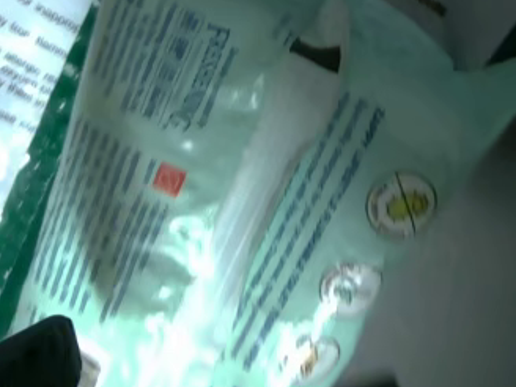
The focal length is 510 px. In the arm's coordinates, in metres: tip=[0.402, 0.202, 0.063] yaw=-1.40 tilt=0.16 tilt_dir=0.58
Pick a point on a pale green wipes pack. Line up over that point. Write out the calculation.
Pale green wipes pack: at (208, 265)
Going straight down, the gripper lands at: (314, 340)
Error right in the picture ≈ -0.021 m
Error up in the picture ≈ 0.014 m
Picture right, in the arm's axes = (cos(yaw), sin(yaw)) = (cos(-1.40), sin(-1.40)) = (0.170, -0.985)
Picture up, in the arm's axes = (-sin(yaw), cos(yaw)) = (0.985, 0.170)
Move = error right · picture right + error up · picture up = -0.021 · (0.170, -0.985) + 0.014 · (0.985, 0.170) = (0.010, 0.023) m
New position = tip + move = (0.402, 0.202) + (0.010, 0.023) = (0.412, 0.225) m
Distance to move = √(0.010² + 0.023²) = 0.025 m
Lined up already (within 0.02 m)? 0.025 ≥ 0.02, so no
